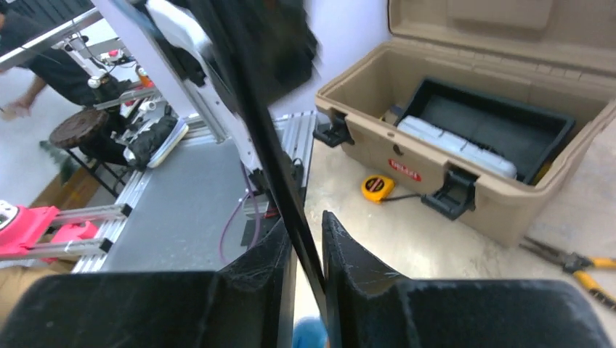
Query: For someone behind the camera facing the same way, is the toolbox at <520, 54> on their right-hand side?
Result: Yes.
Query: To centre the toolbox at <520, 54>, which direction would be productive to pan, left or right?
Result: Right.
